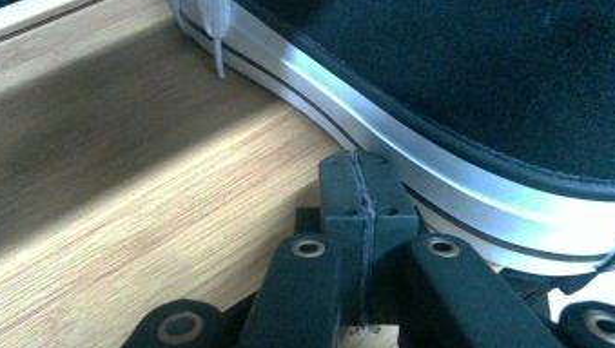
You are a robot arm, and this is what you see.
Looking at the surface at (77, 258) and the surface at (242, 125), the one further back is the surface at (242, 125).
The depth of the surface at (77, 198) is 5 inches.
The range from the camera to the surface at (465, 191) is 3 inches.
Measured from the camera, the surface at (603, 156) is 3 inches away.
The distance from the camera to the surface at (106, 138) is 6 inches.
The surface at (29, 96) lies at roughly 6 inches from the camera.
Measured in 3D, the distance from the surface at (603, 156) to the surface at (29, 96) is 8 inches.
